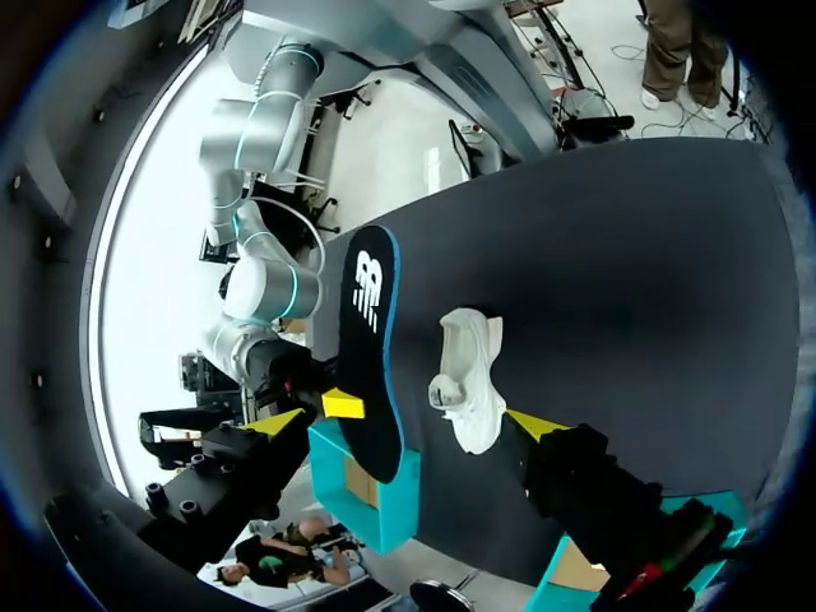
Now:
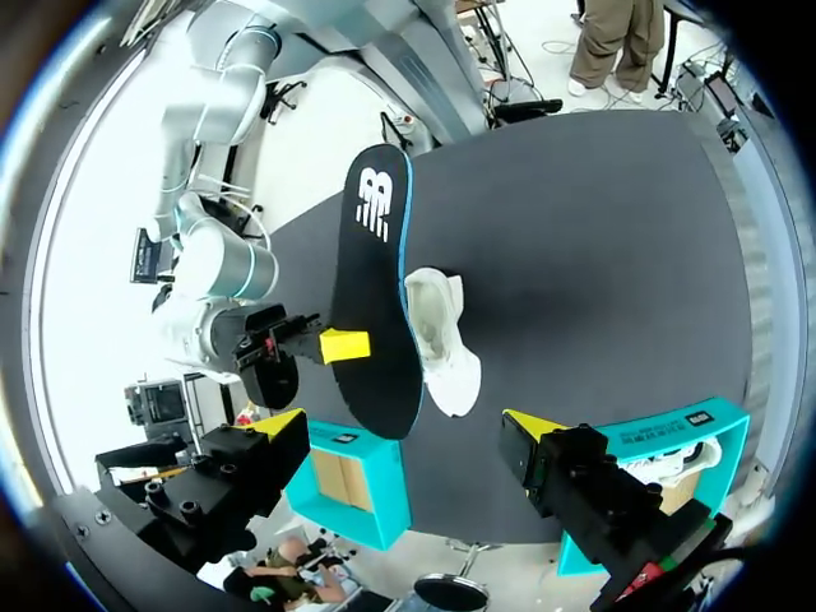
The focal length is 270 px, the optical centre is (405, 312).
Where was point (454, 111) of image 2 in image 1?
[519, 124]
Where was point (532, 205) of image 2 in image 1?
[585, 249]
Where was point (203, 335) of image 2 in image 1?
[239, 361]
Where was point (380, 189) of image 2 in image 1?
[372, 277]
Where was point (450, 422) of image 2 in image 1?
[467, 458]
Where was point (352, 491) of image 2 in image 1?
[372, 491]
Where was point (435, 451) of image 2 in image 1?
[450, 477]
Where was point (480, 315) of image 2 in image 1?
[514, 360]
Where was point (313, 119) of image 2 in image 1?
[386, 115]
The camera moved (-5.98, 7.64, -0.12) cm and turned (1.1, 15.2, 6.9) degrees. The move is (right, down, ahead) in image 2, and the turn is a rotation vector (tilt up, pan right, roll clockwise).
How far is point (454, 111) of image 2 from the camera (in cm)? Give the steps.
Same point in image 1: (519, 124)
Lens distortion: too large to triangulate
Estimated depth ≈ 70.1 cm
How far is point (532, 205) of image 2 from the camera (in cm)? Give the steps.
Same point in image 1: (585, 249)
Lens distortion: too large to triangulate
Estimated depth ≈ 45.6 cm
